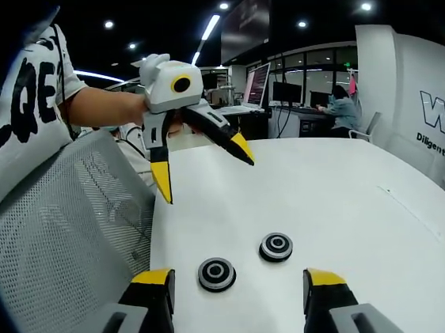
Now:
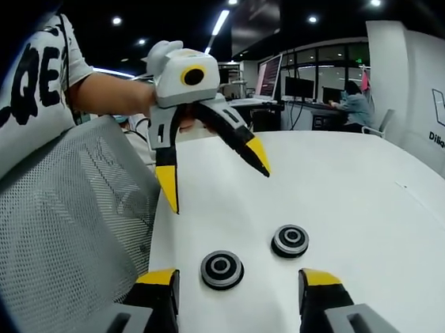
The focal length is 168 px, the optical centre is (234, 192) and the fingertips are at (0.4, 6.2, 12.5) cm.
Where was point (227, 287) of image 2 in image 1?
[222, 290]
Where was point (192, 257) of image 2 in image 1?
[189, 263]
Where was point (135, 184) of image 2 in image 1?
[127, 193]
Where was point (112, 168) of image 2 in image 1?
[104, 178]
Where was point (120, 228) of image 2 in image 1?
[116, 237]
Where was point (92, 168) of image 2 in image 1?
[87, 178]
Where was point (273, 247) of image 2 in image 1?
[261, 253]
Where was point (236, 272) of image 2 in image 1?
[229, 276]
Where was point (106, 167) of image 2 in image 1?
[99, 176]
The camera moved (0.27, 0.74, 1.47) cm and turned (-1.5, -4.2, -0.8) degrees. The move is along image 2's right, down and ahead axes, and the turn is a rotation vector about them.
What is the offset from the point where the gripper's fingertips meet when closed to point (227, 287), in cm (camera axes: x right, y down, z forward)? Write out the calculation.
Same point in image 1: (222, 290)
Lens distortion: too large to triangulate
Depth ≈ 14.5 cm
Right of the camera ≈ -0.6 cm
Down from the camera ≈ 9.4 cm
Offset = (right, down, depth) - fingertips = (-0.6, 9.4, 14.5) - (0.4, 6.2, 12.5) = (-1.0, 3.2, 2.0) cm
Between the fingers? no
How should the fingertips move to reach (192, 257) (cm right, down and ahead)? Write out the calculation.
Same point in image 1: (189, 263)
Lens distortion: small
With the camera's turn undone = (189, 263) rotated by (1.5, 4.2, 0.8) degrees = (201, 256)
Disparity in x = 201 - 192 = 9 px, too small to triangulate
Depth ≈ 18.3 cm
Right of the camera ≈ -4.9 cm
Down from the camera ≈ 7.7 cm
Offset = (right, down, depth) - fingertips = (-4.9, 7.7, 18.3) - (0.4, 6.2, 12.5) = (-5.3, 1.5, 5.8) cm
Between the fingers? no
